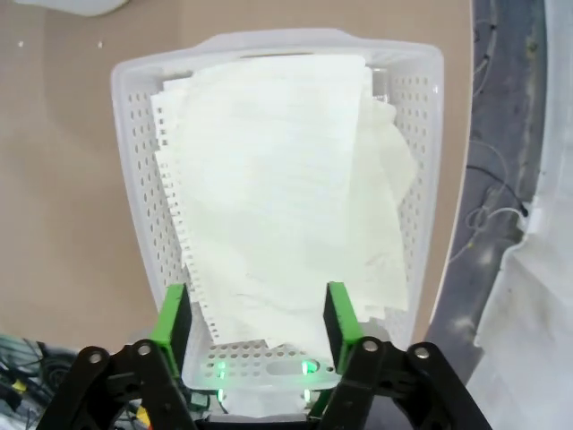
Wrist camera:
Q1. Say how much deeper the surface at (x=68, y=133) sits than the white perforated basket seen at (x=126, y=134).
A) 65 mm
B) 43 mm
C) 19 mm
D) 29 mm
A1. A

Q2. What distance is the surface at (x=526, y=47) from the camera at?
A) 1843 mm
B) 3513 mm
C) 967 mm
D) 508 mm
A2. C

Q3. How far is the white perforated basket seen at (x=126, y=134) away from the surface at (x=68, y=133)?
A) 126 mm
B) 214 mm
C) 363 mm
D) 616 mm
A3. A

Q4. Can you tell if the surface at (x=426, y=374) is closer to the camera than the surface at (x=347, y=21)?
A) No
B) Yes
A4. B

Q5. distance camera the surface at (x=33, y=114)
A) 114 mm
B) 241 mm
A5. B

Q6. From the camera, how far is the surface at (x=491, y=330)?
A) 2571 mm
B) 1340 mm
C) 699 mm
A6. B

